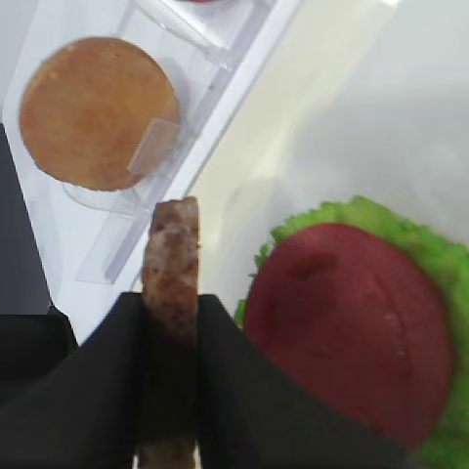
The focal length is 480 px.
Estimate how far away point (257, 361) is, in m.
0.085
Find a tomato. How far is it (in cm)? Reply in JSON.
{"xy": [344, 312], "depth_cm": 15.9}
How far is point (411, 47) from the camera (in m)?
0.188
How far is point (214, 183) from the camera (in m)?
0.251
